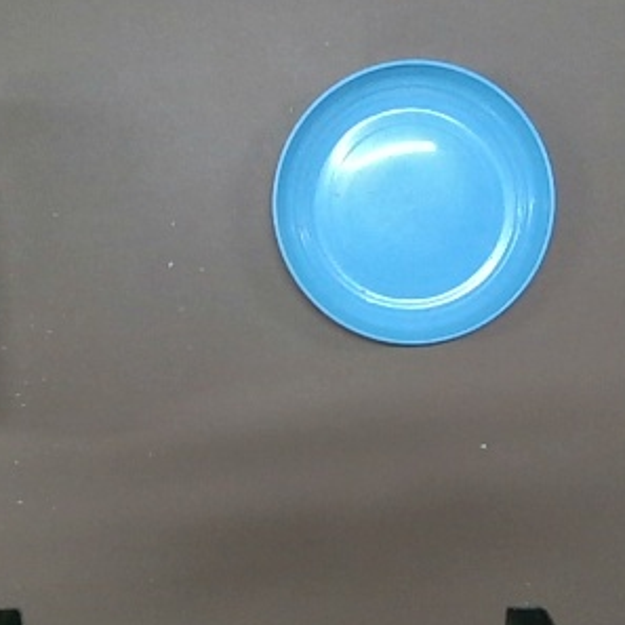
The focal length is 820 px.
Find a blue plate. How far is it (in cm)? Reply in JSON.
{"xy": [417, 179], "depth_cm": 58.6}
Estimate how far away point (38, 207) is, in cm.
59.5
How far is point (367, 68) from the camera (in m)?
0.59
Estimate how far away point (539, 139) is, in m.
0.56
